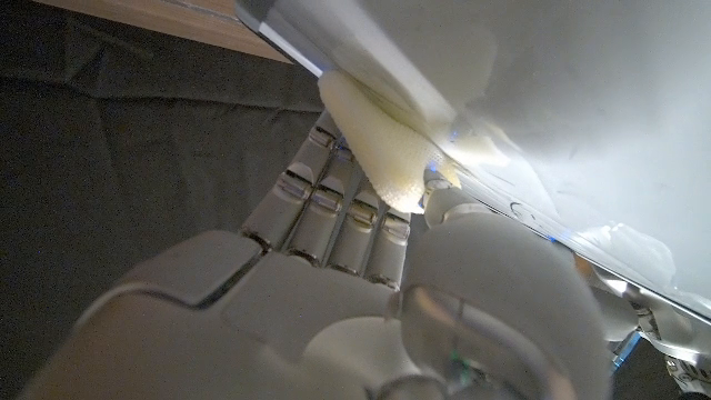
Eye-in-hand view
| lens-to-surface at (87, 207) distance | 0.42 metres. |
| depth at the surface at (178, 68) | 0.41 metres. |
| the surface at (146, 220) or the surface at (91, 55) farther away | The surface at (146, 220). |
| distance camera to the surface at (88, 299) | 0.46 metres. |
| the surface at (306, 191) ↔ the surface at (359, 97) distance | 0.04 metres. |
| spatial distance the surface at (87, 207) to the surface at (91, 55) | 0.22 metres. |
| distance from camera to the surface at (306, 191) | 0.10 metres. |
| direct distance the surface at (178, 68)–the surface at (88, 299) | 0.43 metres. |
